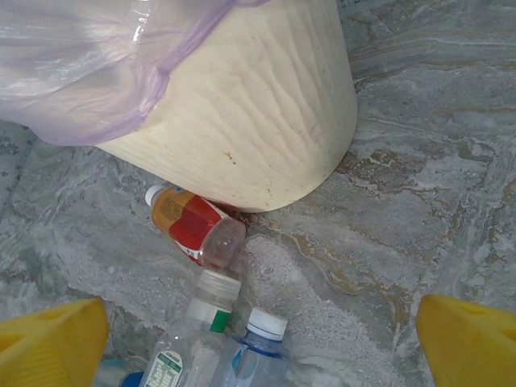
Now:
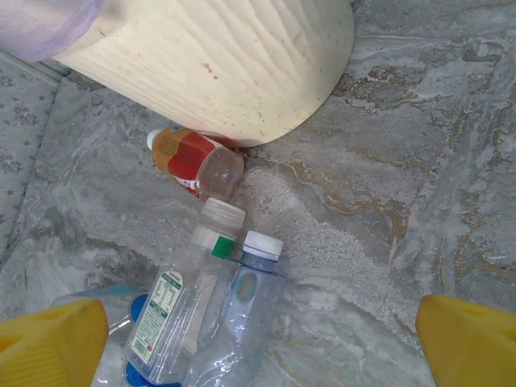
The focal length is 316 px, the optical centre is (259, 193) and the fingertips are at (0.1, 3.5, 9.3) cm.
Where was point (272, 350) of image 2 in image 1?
out of view
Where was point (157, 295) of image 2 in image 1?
[154, 379]
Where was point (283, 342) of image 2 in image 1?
out of view
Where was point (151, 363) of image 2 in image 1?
out of view
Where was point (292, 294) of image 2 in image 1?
[294, 374]
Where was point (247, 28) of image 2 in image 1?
[272, 124]
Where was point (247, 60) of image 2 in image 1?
[266, 149]
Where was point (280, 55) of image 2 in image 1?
[296, 143]
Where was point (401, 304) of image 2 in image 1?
out of view
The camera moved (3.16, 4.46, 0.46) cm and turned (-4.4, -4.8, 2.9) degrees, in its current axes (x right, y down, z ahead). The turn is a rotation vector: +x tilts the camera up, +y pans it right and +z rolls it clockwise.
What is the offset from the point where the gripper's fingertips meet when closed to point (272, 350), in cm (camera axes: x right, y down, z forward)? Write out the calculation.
Same point in image 1: out of view, so can't triangulate
Depth ≈ 26.9 cm
Right of the camera = (x - centre x) × depth / focal length = (272 - 259) × 26.9 / 316 = 1.1 cm
Down from the camera = (y - centre y) × depth / focal length = (350 - 193) × 26.9 / 316 = 13.4 cm
From the fingertips = (right, down, depth) - fingertips = (1.1, 13.4, 26.9) - (0.1, 3.5, 9.3) = (1.0, 9.9, 17.6) cm
Between the fingers? no
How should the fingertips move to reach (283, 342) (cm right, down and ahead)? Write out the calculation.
Same point in image 1: out of view, so can't triangulate
Depth ≈ 26.5 cm
Right of the camera = (x - centre x) × depth / focal length = (283 - 259) × 26.5 / 316 = 2.0 cm
Down from the camera = (y - centre y) × depth / focal length = (342 - 193) × 26.5 / 316 = 12.5 cm
From the fingertips = (right, down, depth) - fingertips = (2.0, 12.5, 26.5) - (0.1, 3.5, 9.3) = (1.9, 9.0, 17.2) cm
Between the fingers? no
